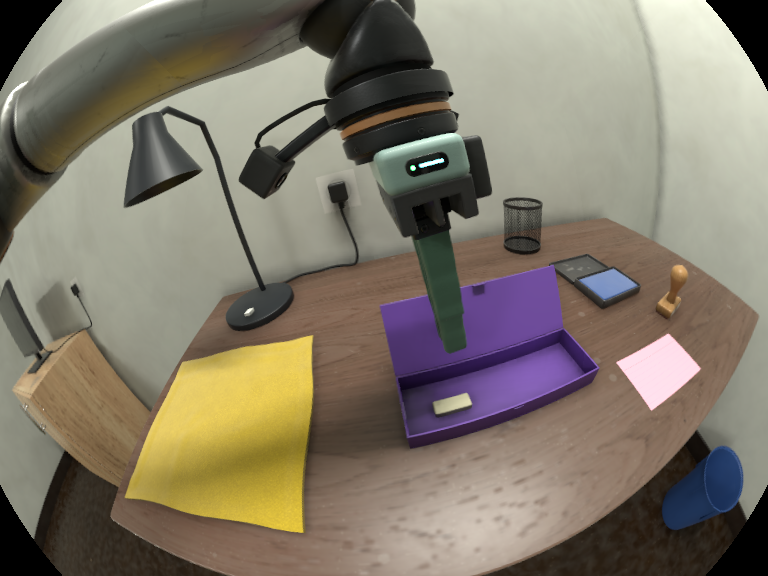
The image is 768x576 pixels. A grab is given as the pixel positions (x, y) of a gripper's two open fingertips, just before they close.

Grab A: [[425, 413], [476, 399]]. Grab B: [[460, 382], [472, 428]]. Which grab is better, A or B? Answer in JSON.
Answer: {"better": "A", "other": "blocked"}

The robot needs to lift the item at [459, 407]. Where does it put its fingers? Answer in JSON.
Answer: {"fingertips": [[447, 393], [457, 424]]}

